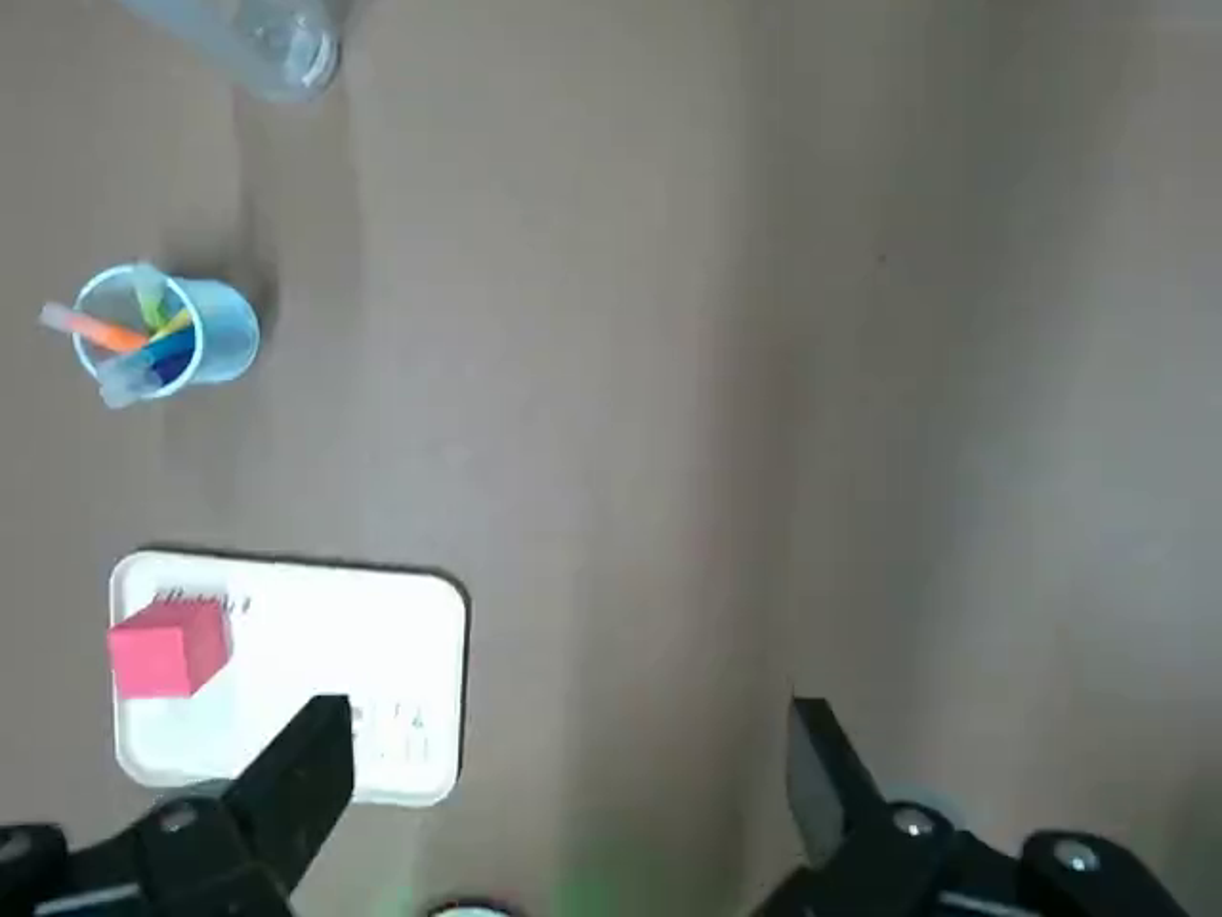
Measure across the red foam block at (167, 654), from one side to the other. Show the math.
Actual span ≈ 8.1 cm
Opposite edges: (165, 600), (170, 695)
Apparent span = √((170 - 165)² + (695 - 600)²) = 95 px
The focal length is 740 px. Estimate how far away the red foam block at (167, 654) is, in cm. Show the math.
Depth = focal length × actual span / apparent span = 740 × 8.1 / 95 = 63.1 cm
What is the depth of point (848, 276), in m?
0.600
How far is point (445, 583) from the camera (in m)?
0.643
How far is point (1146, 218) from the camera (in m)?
0.595
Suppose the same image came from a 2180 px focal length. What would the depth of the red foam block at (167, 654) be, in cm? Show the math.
Depth = focal length × actual span / apparent span = 2180 × 8.1 / 95 = 185.9 cm
